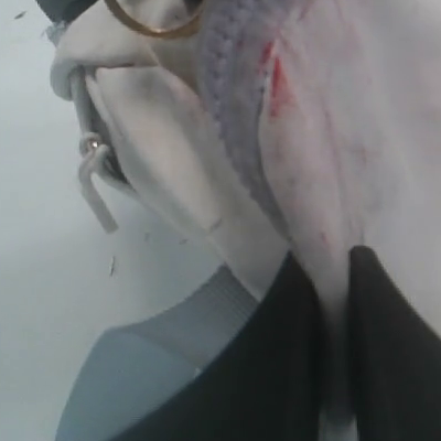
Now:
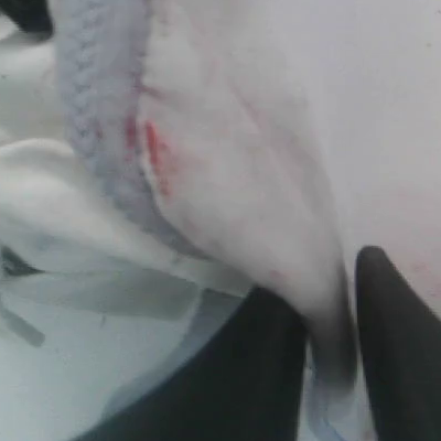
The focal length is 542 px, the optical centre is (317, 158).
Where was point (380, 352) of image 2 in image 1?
on the gripper
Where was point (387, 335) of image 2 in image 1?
on the gripper
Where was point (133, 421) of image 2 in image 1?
on the gripper
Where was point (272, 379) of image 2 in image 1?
on the gripper
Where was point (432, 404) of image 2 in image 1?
on the gripper
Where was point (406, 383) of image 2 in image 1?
on the gripper
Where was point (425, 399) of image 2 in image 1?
on the gripper
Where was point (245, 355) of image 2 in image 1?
on the gripper
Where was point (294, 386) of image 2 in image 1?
on the gripper
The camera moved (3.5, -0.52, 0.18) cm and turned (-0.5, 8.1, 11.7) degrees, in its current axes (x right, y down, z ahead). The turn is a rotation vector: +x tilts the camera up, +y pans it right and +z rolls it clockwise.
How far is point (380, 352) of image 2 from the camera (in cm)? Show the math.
Same point in image 1: it moves with the camera, so can't triangulate
Estimated depth ≈ 8.8 cm
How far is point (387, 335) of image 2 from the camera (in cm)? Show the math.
Same point in image 1: it moves with the camera, so can't triangulate
Estimated depth ≈ 8.4 cm
